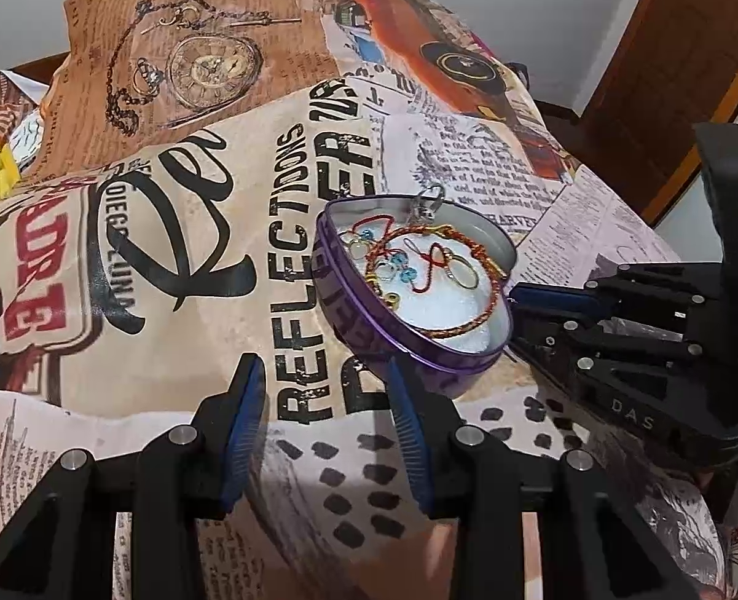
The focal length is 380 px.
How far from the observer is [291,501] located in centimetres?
11.9

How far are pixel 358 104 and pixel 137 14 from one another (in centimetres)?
36.6

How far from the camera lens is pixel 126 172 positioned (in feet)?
0.634

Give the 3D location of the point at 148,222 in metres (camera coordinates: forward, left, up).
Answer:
(0.187, 0.126, 0.043)

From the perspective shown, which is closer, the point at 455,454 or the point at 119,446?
the point at 455,454

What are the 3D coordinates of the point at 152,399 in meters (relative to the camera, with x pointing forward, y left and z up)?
(0.137, 0.089, -0.044)

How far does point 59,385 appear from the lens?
4.82 inches

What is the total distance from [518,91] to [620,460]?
0.640 meters

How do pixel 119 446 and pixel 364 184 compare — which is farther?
pixel 364 184

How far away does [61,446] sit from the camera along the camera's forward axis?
10.5cm

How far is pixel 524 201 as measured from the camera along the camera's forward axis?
27.0 cm

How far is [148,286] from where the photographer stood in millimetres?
177

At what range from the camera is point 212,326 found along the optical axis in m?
0.167

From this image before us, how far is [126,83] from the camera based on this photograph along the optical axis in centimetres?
34.2

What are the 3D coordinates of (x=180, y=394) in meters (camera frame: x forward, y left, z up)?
(0.143, 0.078, -0.042)

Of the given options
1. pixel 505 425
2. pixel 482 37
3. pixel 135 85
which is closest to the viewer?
pixel 505 425

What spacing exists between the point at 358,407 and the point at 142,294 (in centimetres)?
12.6

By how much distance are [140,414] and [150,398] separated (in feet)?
0.035

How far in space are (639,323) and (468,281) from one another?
10.1cm

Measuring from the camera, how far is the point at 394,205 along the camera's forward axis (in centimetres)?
19.4

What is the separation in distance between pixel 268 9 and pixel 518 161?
1.427 feet

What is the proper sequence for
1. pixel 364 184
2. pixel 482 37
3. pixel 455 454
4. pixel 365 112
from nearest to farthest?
pixel 455 454, pixel 364 184, pixel 365 112, pixel 482 37

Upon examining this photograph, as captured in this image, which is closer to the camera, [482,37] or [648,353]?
[648,353]
